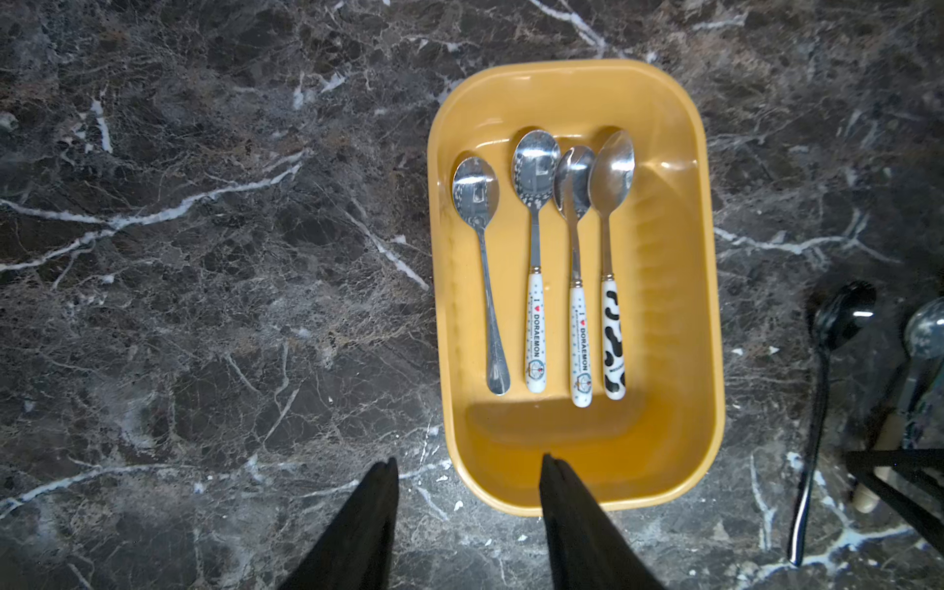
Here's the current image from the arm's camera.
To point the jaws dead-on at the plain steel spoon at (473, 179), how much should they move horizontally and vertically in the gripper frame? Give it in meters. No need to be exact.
Right by 0.01 m and up by 0.05 m
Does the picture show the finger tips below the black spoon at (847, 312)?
Yes
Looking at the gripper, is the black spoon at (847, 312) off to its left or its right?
Right
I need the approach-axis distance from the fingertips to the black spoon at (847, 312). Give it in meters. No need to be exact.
Around 0.15 m
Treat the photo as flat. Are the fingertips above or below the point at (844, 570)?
Above
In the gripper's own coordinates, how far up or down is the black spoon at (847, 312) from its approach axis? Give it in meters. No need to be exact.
Down by 0.04 m
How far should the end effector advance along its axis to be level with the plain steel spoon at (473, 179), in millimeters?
Around 177 mm
